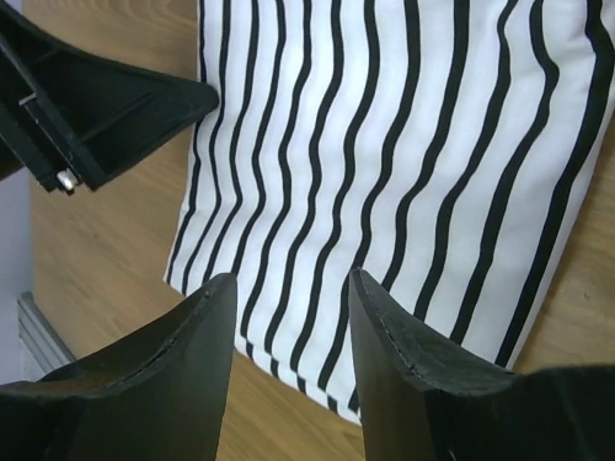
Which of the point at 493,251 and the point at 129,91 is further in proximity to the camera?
the point at 129,91

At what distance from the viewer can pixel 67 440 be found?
0.166 ft

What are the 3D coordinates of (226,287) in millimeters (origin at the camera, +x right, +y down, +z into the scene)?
(-21, 15, 128)

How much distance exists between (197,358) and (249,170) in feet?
0.60

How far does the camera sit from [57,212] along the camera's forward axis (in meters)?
0.55

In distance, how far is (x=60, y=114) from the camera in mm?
221

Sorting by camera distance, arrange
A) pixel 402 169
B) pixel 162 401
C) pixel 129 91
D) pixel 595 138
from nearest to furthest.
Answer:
pixel 162 401 → pixel 595 138 → pixel 402 169 → pixel 129 91

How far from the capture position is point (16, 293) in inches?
27.29

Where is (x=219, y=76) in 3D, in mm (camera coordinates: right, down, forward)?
(-49, -85, 268)

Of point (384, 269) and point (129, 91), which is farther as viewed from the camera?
point (129, 91)

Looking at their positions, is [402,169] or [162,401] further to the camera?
[402,169]

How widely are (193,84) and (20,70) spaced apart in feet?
0.27

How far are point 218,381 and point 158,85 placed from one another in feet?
0.60

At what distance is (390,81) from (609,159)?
86 millimetres

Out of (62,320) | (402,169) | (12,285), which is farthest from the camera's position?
(12,285)

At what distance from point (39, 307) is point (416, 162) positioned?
61.5 centimetres

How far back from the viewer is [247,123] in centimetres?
25.8

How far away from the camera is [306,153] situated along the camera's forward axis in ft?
0.78

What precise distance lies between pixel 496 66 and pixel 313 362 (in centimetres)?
15.9

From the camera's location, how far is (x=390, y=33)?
191 millimetres

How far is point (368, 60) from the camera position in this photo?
203mm

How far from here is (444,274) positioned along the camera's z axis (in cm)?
19.4

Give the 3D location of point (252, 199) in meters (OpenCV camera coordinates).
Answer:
(-0.030, -0.017, 0.269)
